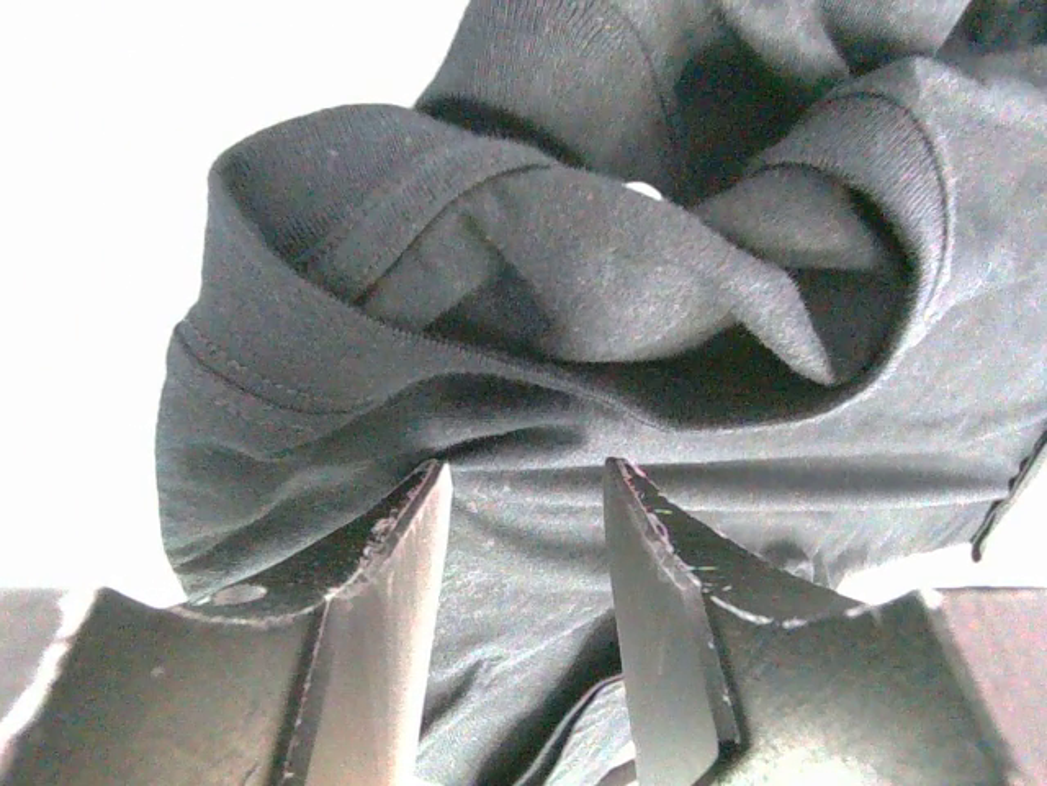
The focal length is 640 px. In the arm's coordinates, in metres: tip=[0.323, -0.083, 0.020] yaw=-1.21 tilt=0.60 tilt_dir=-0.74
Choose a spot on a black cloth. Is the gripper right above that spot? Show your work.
Black cloth: at (805, 336)
Going straight down, the gripper lands at: (499, 449)
Error right in the picture ≈ 0.037 m
Error up in the picture ≈ 0.044 m
Picture right, in the arm's axes = (cos(yaw), sin(yaw)) = (cos(-1.21), sin(-1.21)) = (0.353, -0.936)
Picture up, in the arm's axes = (-sin(yaw), cos(yaw)) = (0.936, 0.353)
Move = error right * picture right + error up * picture up = 0.037 * (0.353, -0.936) + 0.044 * (0.936, 0.353) = (0.054, -0.019) m
Goal = tip + move = (0.323, -0.083) + (0.054, -0.019) = (0.377, -0.102) m
Length of the move = sqrt(0.054^2 + (-0.019)^2) = 0.057 m
Lined up (within 0.02 m)? 0.057 >= 0.02, so no
